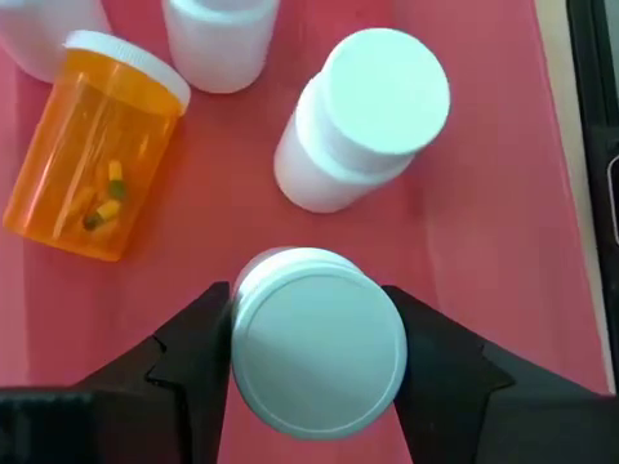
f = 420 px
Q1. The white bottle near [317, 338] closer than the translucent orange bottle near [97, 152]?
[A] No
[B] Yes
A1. [B] Yes

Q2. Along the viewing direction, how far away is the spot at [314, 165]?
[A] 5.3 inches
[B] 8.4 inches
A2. [A] 5.3 inches

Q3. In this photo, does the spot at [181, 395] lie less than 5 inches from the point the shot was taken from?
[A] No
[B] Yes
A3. [B] Yes

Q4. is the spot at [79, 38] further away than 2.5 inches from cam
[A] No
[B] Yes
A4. [B] Yes

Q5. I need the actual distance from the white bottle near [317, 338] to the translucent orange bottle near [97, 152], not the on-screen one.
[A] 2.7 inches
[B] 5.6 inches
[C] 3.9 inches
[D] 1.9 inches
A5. [C] 3.9 inches

